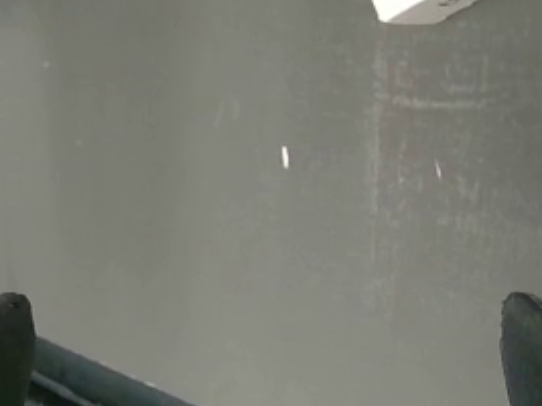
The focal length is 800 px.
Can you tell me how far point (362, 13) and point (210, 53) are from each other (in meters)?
0.070

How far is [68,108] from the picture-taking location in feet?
1.206

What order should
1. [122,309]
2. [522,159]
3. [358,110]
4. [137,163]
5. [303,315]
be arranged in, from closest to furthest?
[522,159]
[358,110]
[303,315]
[137,163]
[122,309]

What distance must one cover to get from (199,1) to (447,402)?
17.3 cm

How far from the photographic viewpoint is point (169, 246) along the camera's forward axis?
1.125 ft

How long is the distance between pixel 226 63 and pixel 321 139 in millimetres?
51

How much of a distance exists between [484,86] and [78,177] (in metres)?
0.206

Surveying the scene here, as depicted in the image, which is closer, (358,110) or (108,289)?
(358,110)

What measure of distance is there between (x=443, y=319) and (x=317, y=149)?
2.89 inches

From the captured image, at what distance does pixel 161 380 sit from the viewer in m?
0.364

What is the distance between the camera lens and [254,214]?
309mm

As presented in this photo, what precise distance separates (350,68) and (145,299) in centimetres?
15.2

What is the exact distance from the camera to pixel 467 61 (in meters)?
0.241

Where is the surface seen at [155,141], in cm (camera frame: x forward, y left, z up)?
(33.6, 4.8, 2.6)

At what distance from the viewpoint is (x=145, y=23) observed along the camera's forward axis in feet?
1.068

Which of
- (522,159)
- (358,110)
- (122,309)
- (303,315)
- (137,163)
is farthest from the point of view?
(122,309)

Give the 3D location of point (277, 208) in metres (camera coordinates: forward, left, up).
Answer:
(0.301, -0.002, -0.002)

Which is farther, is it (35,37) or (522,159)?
(35,37)

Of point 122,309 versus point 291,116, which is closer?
point 291,116

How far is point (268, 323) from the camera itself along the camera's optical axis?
1.034 ft

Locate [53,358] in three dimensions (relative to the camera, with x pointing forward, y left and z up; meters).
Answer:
(0.433, 0.118, -0.084)

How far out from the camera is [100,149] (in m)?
0.359

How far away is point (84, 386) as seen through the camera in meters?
0.424
